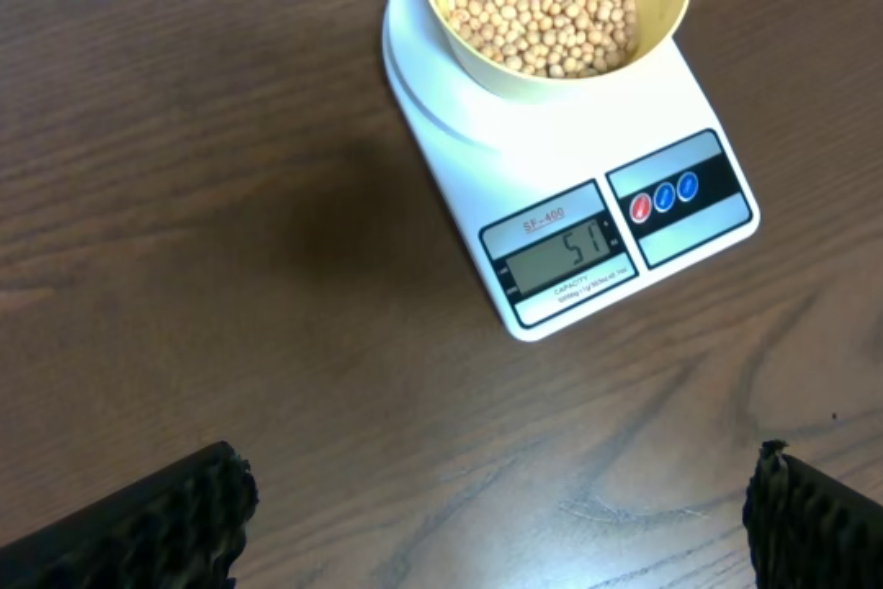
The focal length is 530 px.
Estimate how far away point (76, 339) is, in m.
0.261
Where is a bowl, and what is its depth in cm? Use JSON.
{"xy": [522, 87], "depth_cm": 23.2}
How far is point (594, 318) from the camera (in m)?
0.284
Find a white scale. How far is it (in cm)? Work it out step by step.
Location: (594, 187)
Edge pixels: (436, 183), (686, 65)
Apparent span = sqrt((686 - 436)**2 + (183 - 65)**2) = 276 px
True span ~ 15.1 cm
Depth = focal length * true span / apparent span = 530 * 15.1 / 276 = 29.0 cm
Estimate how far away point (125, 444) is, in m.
0.254
